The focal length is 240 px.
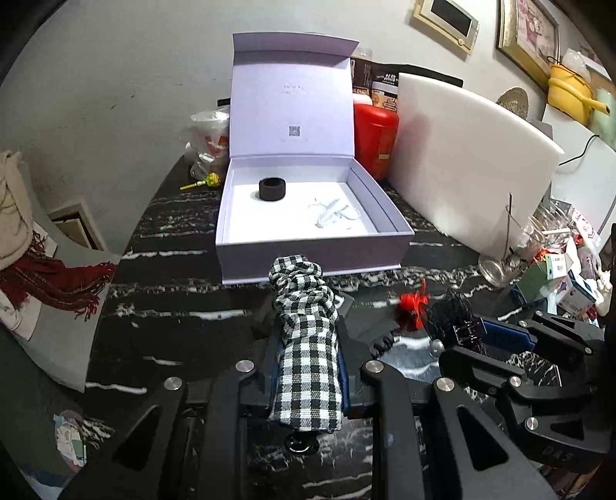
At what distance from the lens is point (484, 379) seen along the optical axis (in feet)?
0.27

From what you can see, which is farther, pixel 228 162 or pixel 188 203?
pixel 228 162

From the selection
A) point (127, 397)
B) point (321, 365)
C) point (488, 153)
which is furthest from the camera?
point (488, 153)

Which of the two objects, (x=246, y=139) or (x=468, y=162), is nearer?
(x=468, y=162)

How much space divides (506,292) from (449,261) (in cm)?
12.3

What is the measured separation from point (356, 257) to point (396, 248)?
0.05 m

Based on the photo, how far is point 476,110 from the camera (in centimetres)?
22.8

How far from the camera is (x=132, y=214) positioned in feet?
2.04

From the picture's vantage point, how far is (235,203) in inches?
14.19

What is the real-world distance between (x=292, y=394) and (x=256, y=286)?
201mm

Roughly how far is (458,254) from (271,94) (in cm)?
42.0

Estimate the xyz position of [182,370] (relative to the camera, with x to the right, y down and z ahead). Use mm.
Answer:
(-116, 103, 181)

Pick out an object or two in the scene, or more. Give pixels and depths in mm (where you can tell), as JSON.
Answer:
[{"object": "open lilac box", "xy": [308, 256]}, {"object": "white hair clip", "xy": [333, 212], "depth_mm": 340}, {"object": "white board", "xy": [470, 162], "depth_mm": 279}, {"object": "black-and-white checked cloth bow", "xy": [304, 327], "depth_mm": 90}, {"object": "red canister", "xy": [375, 139], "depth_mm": 385}, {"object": "black ring", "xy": [272, 189]}]

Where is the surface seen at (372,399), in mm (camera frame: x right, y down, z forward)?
(22, 46, 66)

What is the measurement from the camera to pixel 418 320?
0.23m

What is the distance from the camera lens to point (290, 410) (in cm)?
6.0

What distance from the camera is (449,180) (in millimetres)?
324

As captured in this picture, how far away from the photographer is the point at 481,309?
25.7cm
